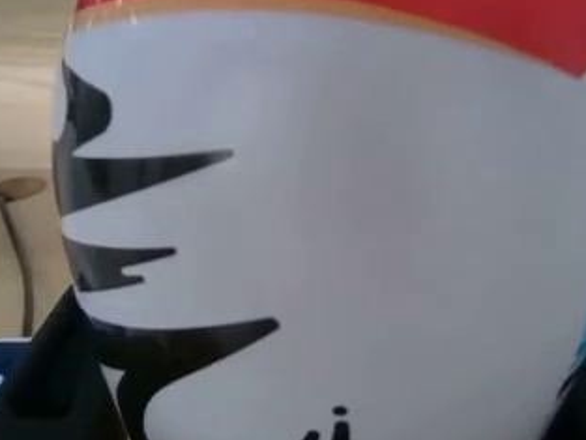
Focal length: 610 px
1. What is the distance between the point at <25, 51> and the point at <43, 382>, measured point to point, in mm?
Estimated: 418 mm.
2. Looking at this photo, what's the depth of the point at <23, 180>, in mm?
That's 426 mm.
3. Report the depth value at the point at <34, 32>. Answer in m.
Roughly 0.432 m from the viewpoint.
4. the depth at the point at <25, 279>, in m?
Roughly 0.314 m.
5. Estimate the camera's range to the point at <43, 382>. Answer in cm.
About 8.2 cm.
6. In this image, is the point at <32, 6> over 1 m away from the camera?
no
